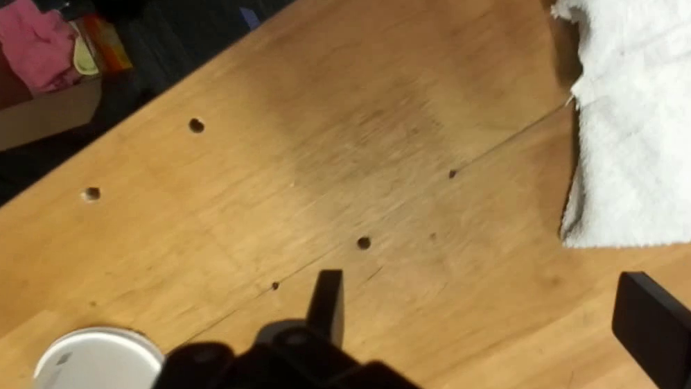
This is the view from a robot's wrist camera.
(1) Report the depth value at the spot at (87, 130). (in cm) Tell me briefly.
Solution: From the lens, the spot at (87, 130) is about 108.7 centimetres away.
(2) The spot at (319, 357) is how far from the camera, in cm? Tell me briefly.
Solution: The spot at (319, 357) has a depth from the camera of 10.8 centimetres.
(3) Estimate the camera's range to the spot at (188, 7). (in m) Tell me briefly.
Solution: The spot at (188, 7) sits 1.124 metres from the camera.
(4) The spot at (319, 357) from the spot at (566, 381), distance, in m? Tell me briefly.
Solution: A string stretched from the spot at (319, 357) to the spot at (566, 381) would measure 0.372 metres.
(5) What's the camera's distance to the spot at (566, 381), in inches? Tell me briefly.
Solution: The spot at (566, 381) appears at a camera distance of 15.9 inches.
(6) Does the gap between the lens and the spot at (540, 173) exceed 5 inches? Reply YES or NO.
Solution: YES
